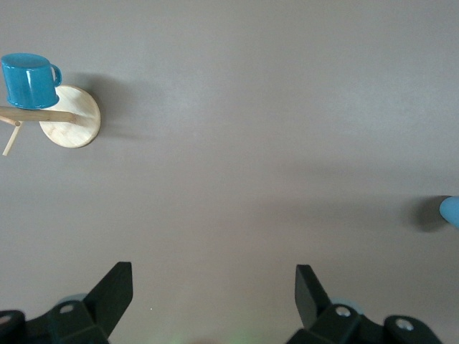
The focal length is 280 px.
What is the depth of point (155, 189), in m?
0.62
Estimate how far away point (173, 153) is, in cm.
60.4
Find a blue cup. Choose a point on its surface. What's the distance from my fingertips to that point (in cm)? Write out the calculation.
Where the fingertips would meet: pixel (214, 280), depth: about 16.4 cm
Blue cup: pixel (31, 82), depth: about 43.3 cm
Ahead = object depth - fingertip depth = 43.3 - 16.4 = 26.9 cm
Right of the fingertips: about -30.5 cm
Down from the fingertips: about -20.8 cm
Straight-line distance = sqrt(ahead^2 + right^2 + down^2) = sqrt(26.9^2 + (-30.5)^2 + (-20.8)^2) = 45.7 cm
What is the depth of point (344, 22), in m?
0.55
